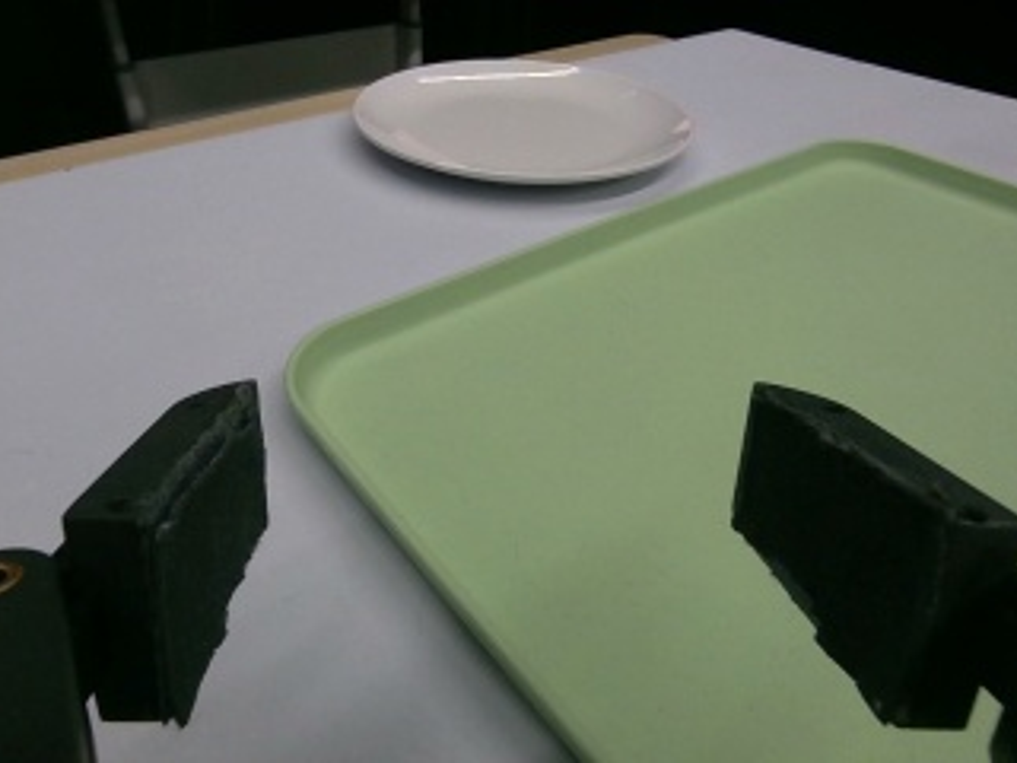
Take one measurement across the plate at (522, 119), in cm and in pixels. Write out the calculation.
Real size ≈ 20.1 cm
Edges: (353, 109), (689, 133)
Apparent size = sqrt((689 - 353)^2 + (133 - 109)^2) = 337 px
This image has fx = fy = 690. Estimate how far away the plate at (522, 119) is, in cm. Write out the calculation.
Distance from the camera = focal length * real size / apparent size = 690 * 20.1 / 337 = 41.2 cm
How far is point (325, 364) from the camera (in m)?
0.246
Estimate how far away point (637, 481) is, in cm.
21.4
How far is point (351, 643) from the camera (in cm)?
17.6
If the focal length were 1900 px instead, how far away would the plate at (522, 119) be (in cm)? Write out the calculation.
Distance from the camera = focal length * real size / apparent size = 1900 * 20.1 / 337 = 113.3 cm
